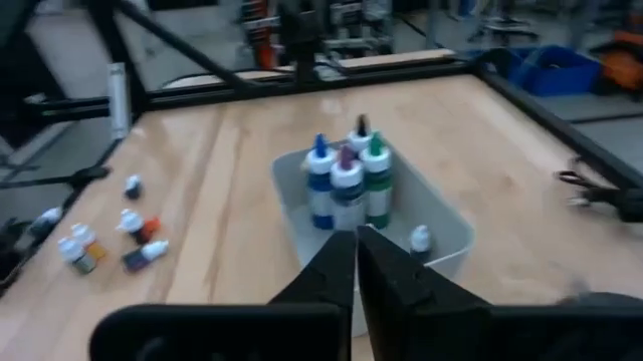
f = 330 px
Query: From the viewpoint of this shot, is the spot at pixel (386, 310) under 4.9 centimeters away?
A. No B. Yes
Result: A.
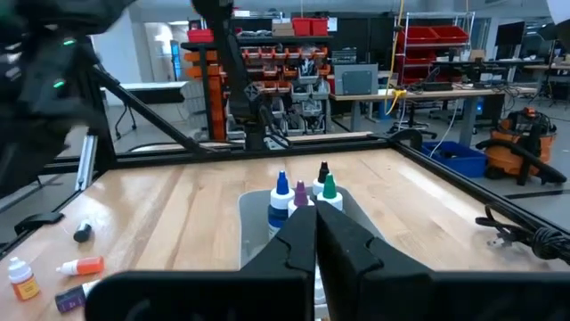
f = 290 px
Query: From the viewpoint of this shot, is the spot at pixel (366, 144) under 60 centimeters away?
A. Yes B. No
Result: B.
